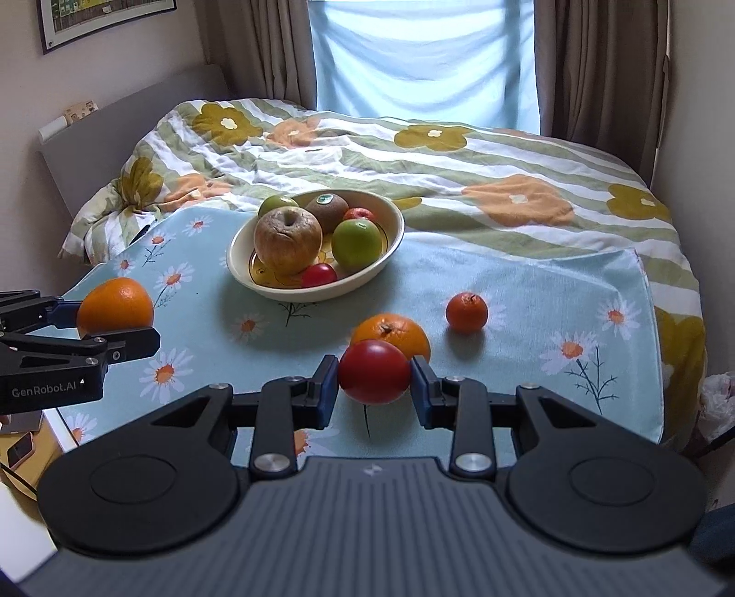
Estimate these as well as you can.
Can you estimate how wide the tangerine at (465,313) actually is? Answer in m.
0.036 m wide.

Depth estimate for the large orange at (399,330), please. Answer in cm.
Looks like 24.2 cm.

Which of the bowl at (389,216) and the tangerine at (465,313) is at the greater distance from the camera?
The bowl, by depth.

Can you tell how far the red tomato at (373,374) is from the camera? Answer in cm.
Estimated at 13.2 cm.

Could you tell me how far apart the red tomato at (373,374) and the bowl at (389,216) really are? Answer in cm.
Looks like 28.7 cm.

